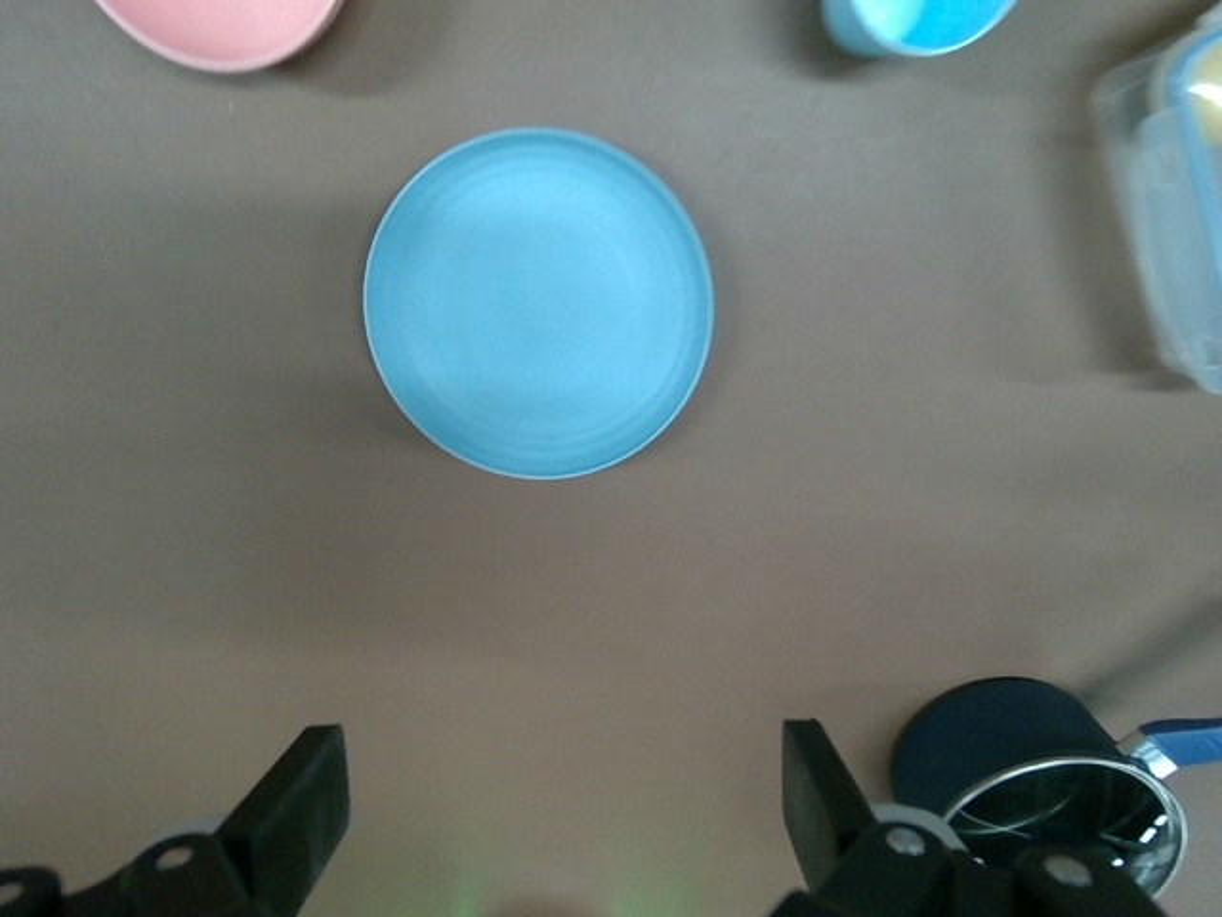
1. For my lab report, what is the width of the blue plate at (x=541, y=287) (inches)?
8
2. Where along the depth axis is the blue plate at (x=541, y=287), counting from the camera (inches)?
17
3. Distance of the pink plate at (x=222, y=37) relative to the blue plate at (x=541, y=287) (inches)?
8
